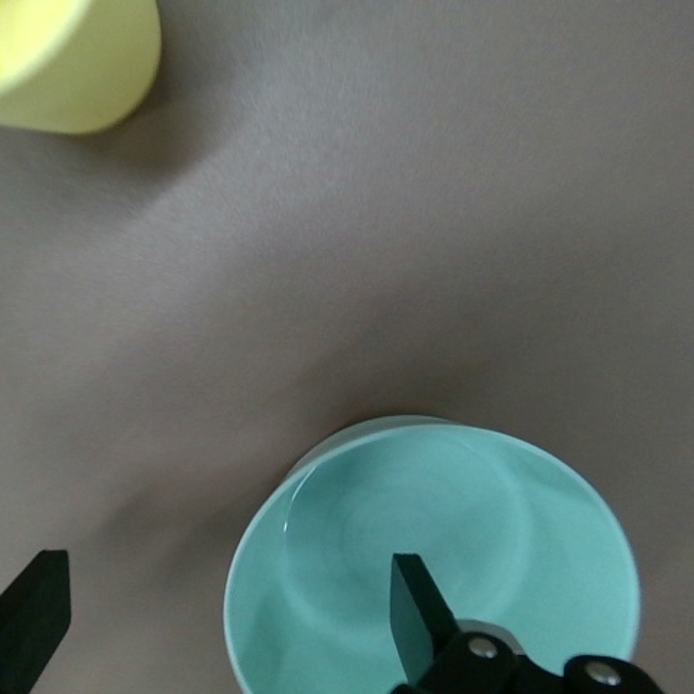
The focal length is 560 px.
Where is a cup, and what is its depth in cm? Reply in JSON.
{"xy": [528, 555], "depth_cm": 19.8}
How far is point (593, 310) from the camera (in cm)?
18.9
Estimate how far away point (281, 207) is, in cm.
18.5
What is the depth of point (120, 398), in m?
0.202
